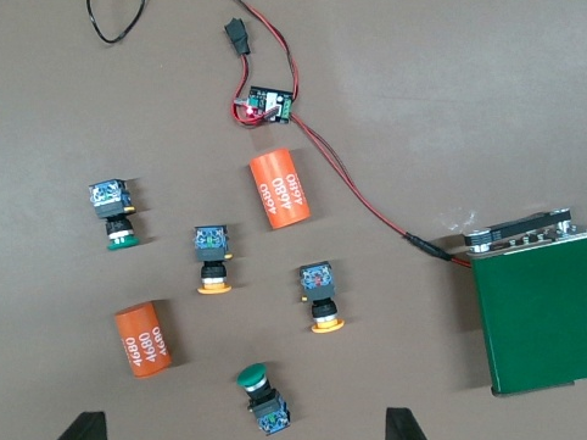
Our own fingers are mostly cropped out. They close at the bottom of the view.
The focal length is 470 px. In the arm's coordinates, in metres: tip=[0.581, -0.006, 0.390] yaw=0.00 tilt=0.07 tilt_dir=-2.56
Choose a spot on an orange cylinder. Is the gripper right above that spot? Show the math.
Orange cylinder: at (273, 170)
Spot straight below the gripper: (290, 251)
Gap right in the picture ≈ -0.016 m
Gap up in the picture ≈ 0.095 m
Picture right, in the arm's axes = (cos(yaw), sin(yaw)) = (cos(0.00), sin(0.00)) = (1.000, 0.000)
Picture up, in the arm's axes = (-sin(yaw), cos(yaw)) = (0.000, 1.000)
Move = gap right · picture right + gap up · picture up = -0.016 · (1.000, 0.000) + 0.095 · (0.000, 1.000) = (-0.016, 0.095) m
Goal = tip + move = (0.581, -0.006) + (-0.016, 0.095) = (0.565, 0.089) m
Length of the move = √((-0.016)² + 0.095²) = 0.096 m
Lined up (within 0.02 m)? 0.096 ≥ 0.02, so no
